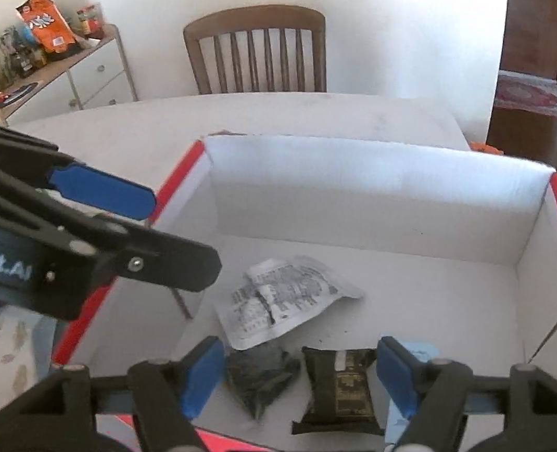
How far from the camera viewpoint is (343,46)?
1.115 metres

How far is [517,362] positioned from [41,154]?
0.323 m

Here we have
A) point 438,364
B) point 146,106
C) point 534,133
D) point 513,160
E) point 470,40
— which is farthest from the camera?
point 534,133

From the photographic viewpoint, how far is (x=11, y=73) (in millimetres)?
985

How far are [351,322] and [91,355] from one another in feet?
0.605

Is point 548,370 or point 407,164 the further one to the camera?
point 407,164

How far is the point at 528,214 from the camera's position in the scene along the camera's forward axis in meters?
0.253

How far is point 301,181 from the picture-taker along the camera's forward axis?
302 millimetres

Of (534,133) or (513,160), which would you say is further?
(534,133)

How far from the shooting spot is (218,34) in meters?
1.103

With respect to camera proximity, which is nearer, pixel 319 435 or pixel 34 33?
pixel 319 435

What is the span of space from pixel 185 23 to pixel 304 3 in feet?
1.321

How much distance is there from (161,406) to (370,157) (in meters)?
0.236

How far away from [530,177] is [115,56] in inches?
53.21

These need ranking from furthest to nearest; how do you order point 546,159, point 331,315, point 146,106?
point 546,159
point 146,106
point 331,315

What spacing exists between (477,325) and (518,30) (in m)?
2.890

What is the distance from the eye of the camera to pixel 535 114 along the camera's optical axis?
1.974 meters

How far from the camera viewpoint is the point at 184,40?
1.193m

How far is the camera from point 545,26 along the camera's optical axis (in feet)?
6.743

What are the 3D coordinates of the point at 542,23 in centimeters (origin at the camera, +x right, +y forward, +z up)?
(187.6, 204.7, 153.5)

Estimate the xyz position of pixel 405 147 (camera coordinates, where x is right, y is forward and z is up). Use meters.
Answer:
(0.088, 0.257, 0.056)

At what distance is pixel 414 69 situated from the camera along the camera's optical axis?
111.3 cm

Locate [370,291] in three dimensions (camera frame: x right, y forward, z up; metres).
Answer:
(0.073, 0.300, -0.052)
